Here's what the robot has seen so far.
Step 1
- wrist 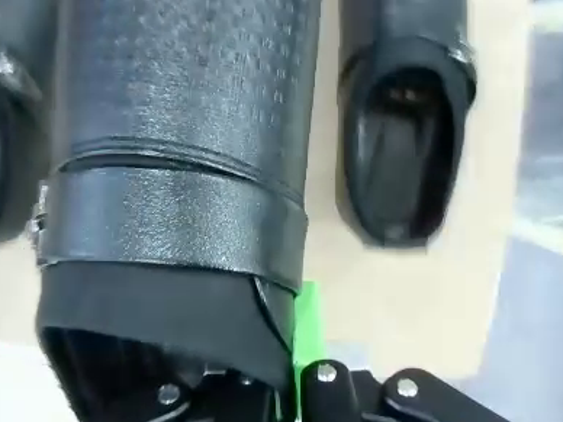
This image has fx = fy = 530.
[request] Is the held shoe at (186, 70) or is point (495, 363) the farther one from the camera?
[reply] Point (495, 363), by depth.
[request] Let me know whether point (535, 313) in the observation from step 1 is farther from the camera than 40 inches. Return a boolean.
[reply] True
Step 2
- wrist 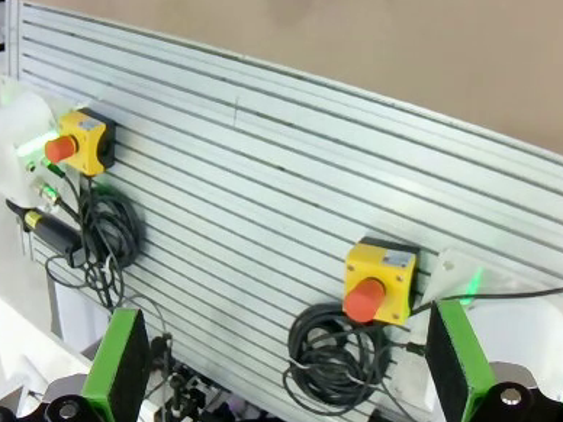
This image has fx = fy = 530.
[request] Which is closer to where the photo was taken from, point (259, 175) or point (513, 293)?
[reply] Going with point (513, 293).
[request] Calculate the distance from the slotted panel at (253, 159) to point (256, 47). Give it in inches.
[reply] Looks like 9.3 inches.
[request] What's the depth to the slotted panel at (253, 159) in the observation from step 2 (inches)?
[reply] Its depth is about 26.4 inches.
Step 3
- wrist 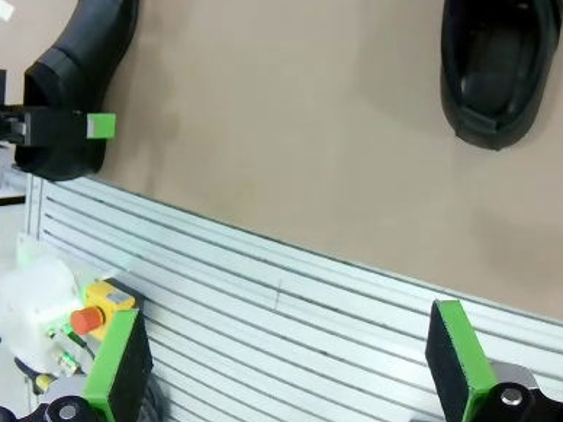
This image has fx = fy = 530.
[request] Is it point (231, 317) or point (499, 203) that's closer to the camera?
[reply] Point (499, 203) is in front.
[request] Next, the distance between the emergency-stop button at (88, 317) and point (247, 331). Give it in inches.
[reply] Around 9.1 inches.
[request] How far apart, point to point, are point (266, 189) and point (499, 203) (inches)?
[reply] Straight line: 8.2 inches.
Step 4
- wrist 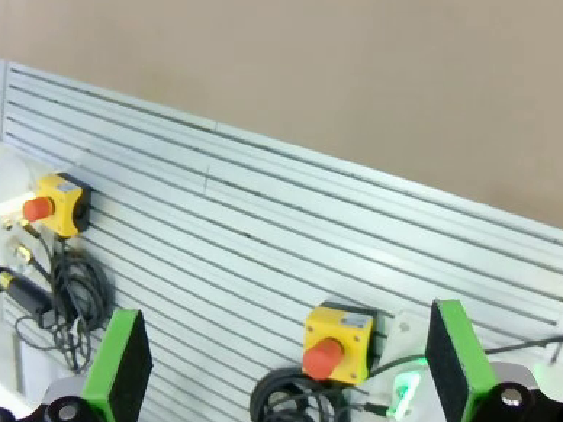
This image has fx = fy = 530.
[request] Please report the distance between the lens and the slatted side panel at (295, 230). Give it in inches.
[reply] Roughly 25.8 inches.
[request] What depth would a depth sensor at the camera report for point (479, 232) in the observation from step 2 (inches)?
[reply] Looks like 21.8 inches.
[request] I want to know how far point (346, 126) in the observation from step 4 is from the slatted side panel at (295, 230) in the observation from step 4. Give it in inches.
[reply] It comes to 9.0 inches.
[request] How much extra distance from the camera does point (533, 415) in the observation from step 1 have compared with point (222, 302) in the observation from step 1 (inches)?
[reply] 53.3 inches more distance.
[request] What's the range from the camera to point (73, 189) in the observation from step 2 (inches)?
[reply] Depth: 32.3 inches.
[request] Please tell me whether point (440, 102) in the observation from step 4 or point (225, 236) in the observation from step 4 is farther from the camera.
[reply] Point (225, 236) in the observation from step 4 lies farther out.
